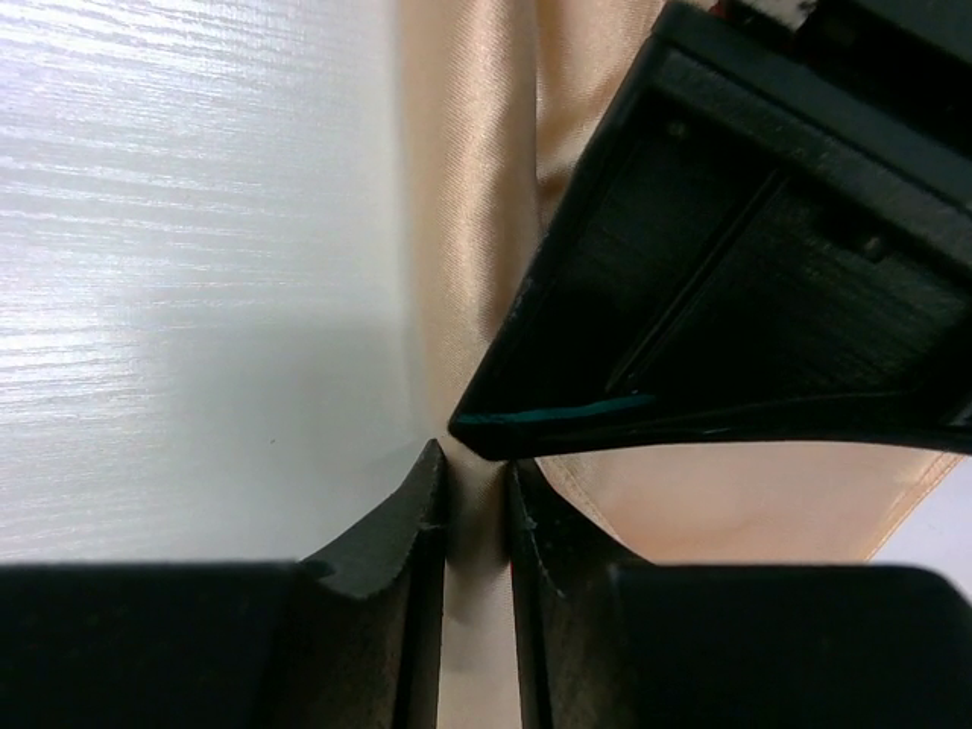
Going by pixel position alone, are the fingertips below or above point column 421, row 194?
The fingertips appear below point column 421, row 194 in the photo.

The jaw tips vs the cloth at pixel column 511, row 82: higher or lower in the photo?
In the photo, the jaw tips appear lower than the cloth at pixel column 511, row 82.

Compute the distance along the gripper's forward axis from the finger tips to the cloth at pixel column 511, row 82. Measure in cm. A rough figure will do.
5cm ahead.

